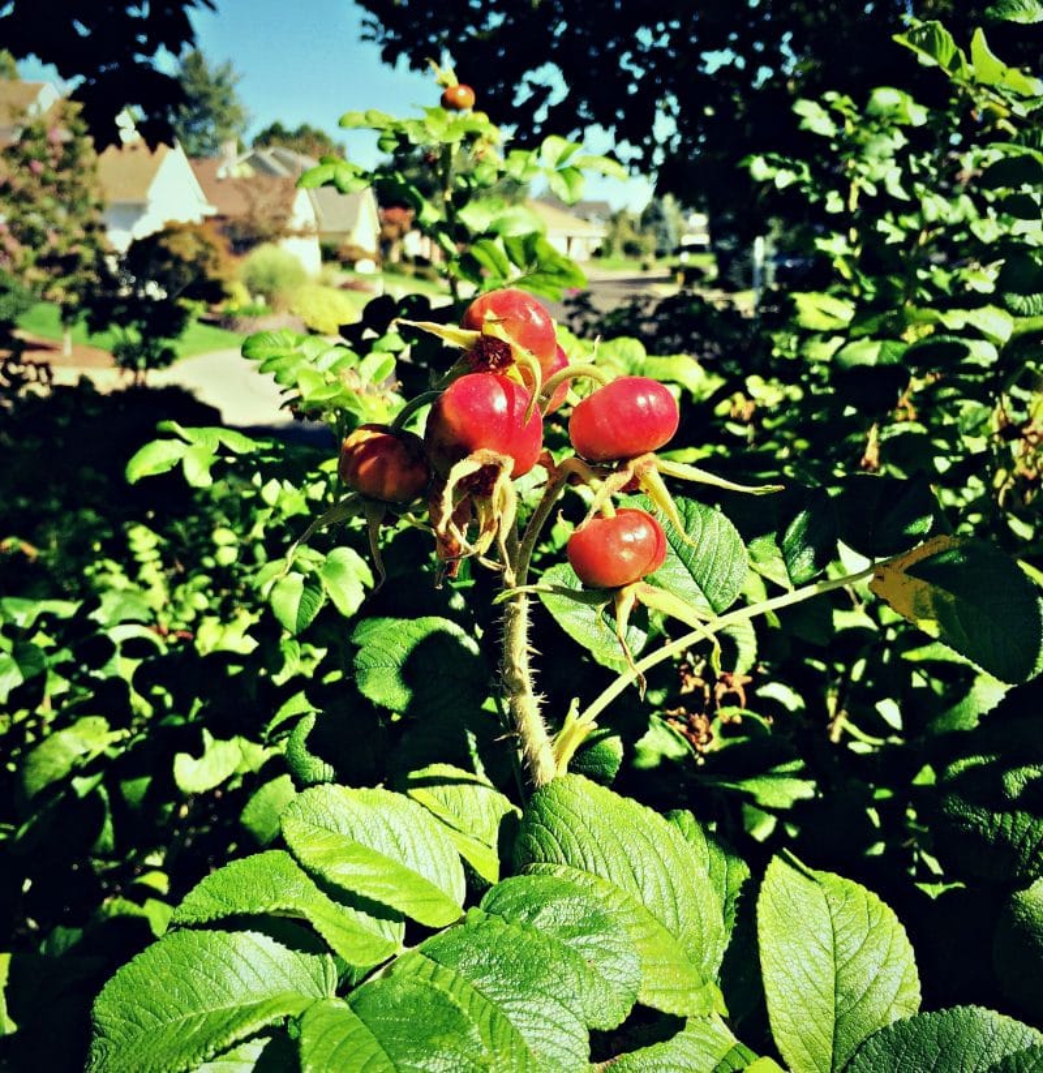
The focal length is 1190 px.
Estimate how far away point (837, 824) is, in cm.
30.5
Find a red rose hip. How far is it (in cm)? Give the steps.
Position in the image: (484, 423)
Endpoints: (428, 421), (543, 424)
Size in pixels = sqrt((543 - 428)^2 + (424 - 421)^2) = 115 px
True size: about 2.3 cm
Depth = focal length * true size / size in pixels = 1190 * 2.3 / 115 = 23.8 cm
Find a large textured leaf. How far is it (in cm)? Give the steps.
Position in the image: (638, 878)
Endpoints: (552, 784), (713, 979)
Size in pixels = sqrt((713 - 552)^2 + (979 - 784)^2) = 253 px
True size: about 5.3 cm
Depth = focal length * true size / size in pixels = 1190 * 5.3 / 253 = 24.9 cm
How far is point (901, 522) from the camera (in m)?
0.299
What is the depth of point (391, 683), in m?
0.289
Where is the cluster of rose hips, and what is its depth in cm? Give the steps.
Position in the image: (514, 442)
Endpoints: (360, 426), (668, 494)
Size in pixels = sqrt((668 - 360)^2 + (494 - 426)^2) = 315 px
True size: about 6.5 cm
Depth = focal length * true size / size in pixels = 1190 * 6.5 / 315 = 24.6 cm
